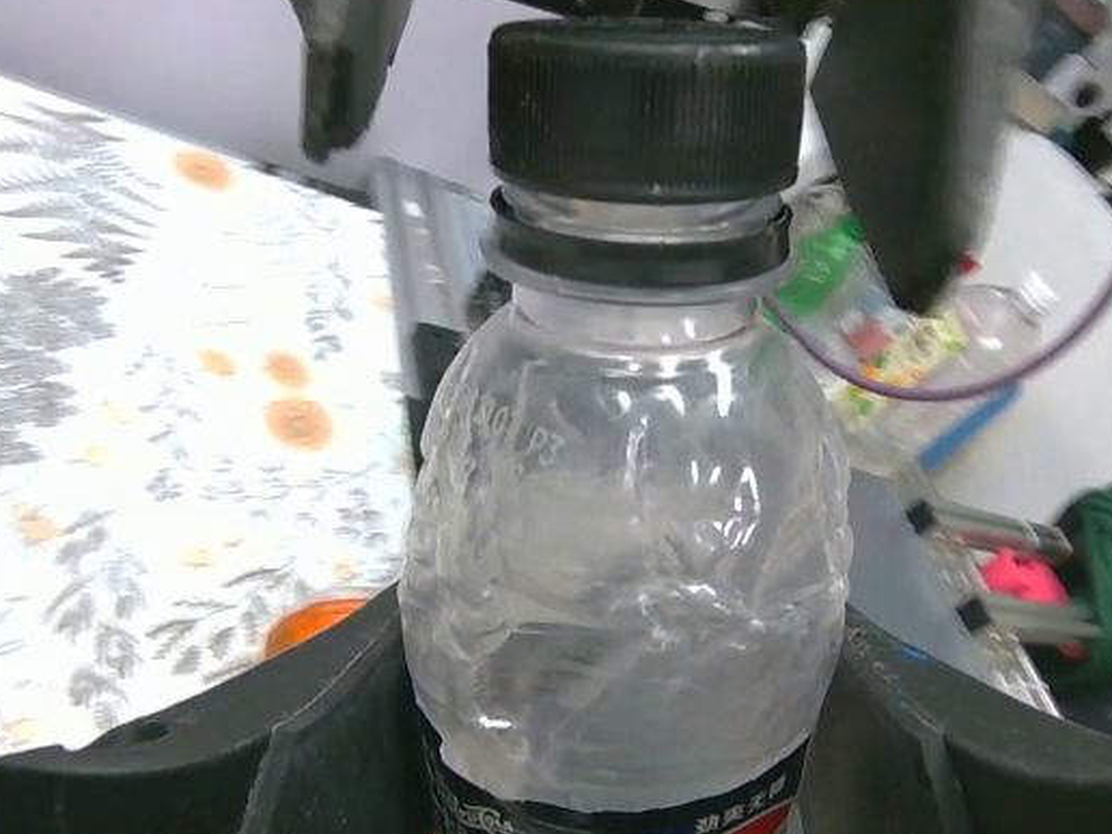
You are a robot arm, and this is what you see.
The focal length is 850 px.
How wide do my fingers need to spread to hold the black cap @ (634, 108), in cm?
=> 1.4 cm
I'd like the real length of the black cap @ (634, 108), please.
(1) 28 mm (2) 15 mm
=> 1
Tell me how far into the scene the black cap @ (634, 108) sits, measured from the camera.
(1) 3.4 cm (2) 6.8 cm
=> 2
